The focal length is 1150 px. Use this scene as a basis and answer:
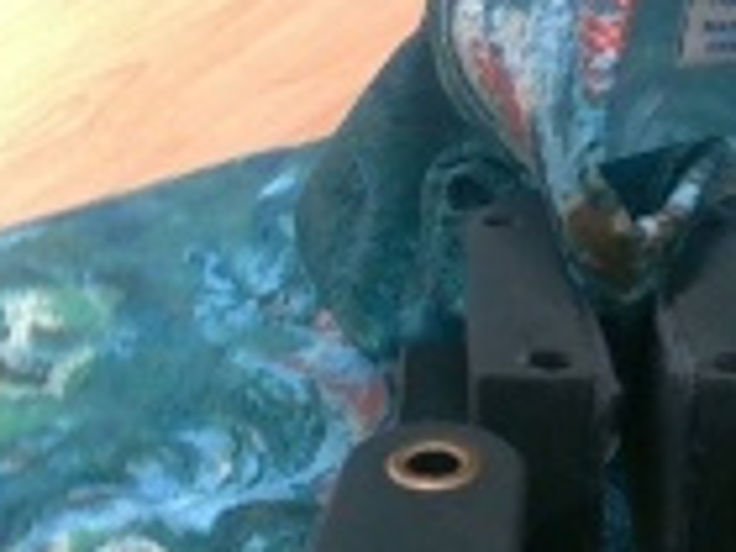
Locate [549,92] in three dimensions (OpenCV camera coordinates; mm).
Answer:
(16, -16, 98)

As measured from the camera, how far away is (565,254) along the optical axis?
0.315 feet

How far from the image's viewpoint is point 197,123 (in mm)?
380

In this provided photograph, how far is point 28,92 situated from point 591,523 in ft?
1.164

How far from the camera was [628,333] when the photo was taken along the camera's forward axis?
9.3cm

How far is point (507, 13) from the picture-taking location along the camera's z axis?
0.111m

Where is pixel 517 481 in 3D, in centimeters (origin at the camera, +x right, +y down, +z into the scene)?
(0.9, 1.3, 7.0)

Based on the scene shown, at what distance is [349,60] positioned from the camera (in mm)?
402

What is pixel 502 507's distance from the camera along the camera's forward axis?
2.67 inches

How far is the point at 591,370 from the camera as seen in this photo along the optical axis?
8.1cm

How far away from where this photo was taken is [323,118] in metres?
0.375

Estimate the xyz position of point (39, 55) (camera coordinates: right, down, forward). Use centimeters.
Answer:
(-11.6, -7.9, 41.8)

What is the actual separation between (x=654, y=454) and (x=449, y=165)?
0.057m

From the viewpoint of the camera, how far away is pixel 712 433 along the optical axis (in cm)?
7.7
